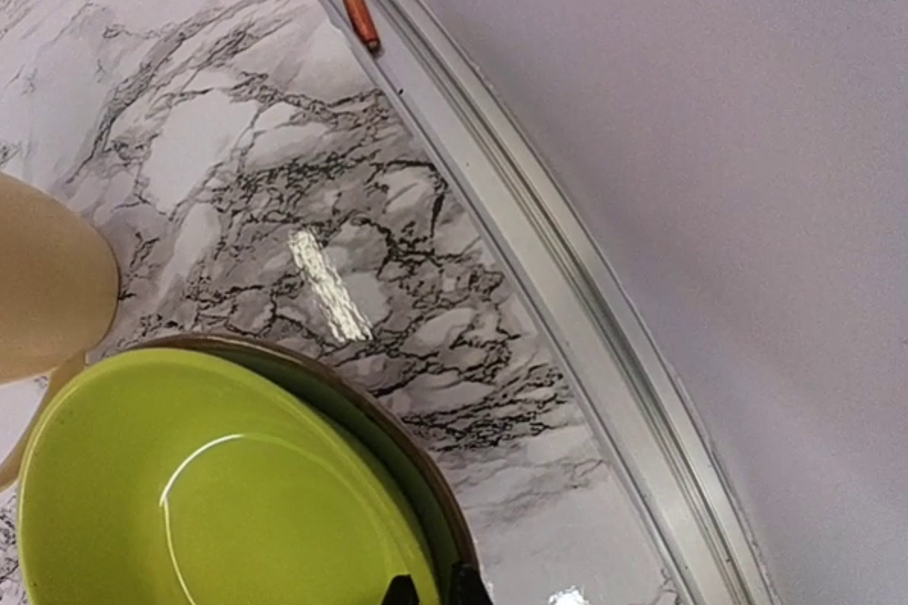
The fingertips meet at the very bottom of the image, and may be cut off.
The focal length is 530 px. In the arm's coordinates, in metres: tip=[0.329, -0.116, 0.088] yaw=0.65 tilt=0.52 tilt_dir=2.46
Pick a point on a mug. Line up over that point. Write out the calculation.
Mug: at (31, 273)
Going straight down, the gripper lands at: (425, 596)
Gap right in the image ≈ -0.131 m
Gap up in the image ≈ 0.074 m
Image right, in the arm's axes = (cos(yaw), sin(yaw)) = (cos(0.65), sin(0.65)) = (0.796, 0.605)
Image up, in the arm's axes = (-sin(yaw), cos(yaw)) = (-0.605, 0.796)
Move = gap right * image right + gap up * image up = -0.131 * (0.796, 0.605) + 0.074 * (-0.605, 0.796) = (-0.149, -0.020) m
New position = tip + move = (0.329, -0.116) + (-0.149, -0.020) = (0.180, -0.136) m
Length of the move = sqrt((-0.149)^2 + (-0.020)^2) = 0.150 m
Already lined up (within 0.02 m)? 0.150 >= 0.02, so no
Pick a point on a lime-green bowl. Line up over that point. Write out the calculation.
Lime-green bowl: at (214, 538)
Going straight down, the gripper lands at: (425, 596)
Gap right in the image ≈ -0.063 m
Gap up in the image ≈ -0.004 m
Image right, in the arm's axes = (cos(yaw), sin(yaw)) = (cos(0.65), sin(0.65)) = (0.796, 0.605)
Image up, in the arm's axes = (-sin(yaw), cos(yaw)) = (-0.605, 0.796)
Move = gap right * image right + gap up * image up = -0.063 * (0.796, 0.605) + (-0.004) * (-0.605, 0.796) = (-0.048, -0.041) m
New position = tip + move = (0.329, -0.116) + (-0.048, -0.041) = (0.281, -0.157) m
Length of the move = sqrt((-0.048)^2 + (-0.041)^2) = 0.063 m
Already lined up (within 0.02 m)? 0.063 >= 0.02, so no
